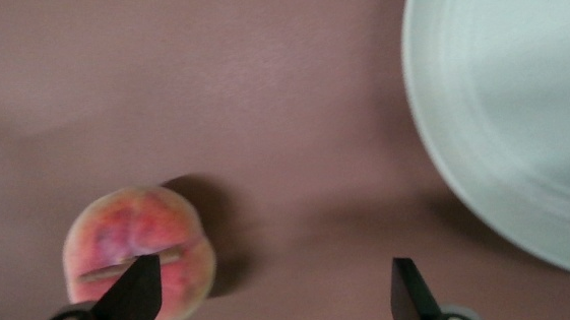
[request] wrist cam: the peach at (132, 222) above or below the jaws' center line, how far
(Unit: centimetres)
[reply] Around 0.5 cm up, I think.
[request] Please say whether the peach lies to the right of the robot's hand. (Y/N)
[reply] N
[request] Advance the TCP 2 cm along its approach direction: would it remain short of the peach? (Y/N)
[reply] Y
